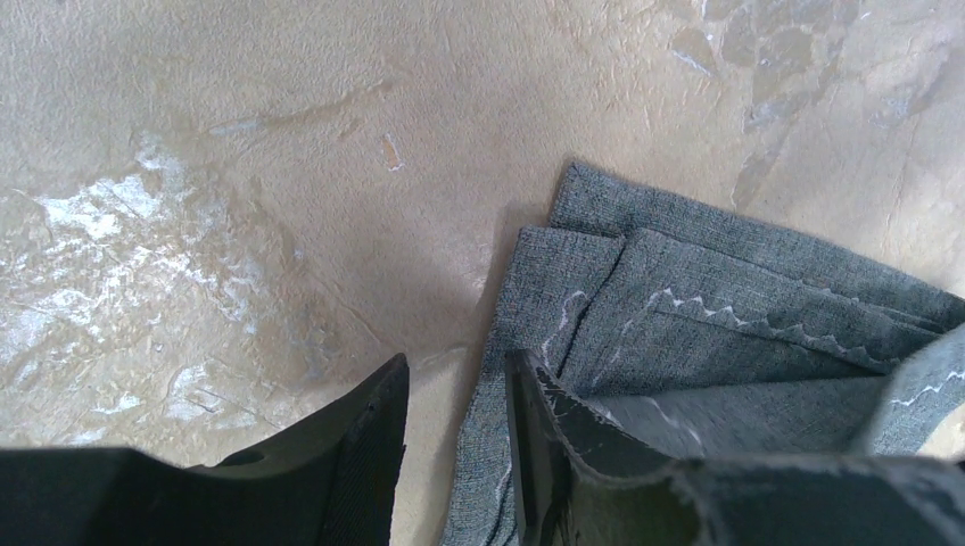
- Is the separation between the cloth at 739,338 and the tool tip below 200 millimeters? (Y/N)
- Y
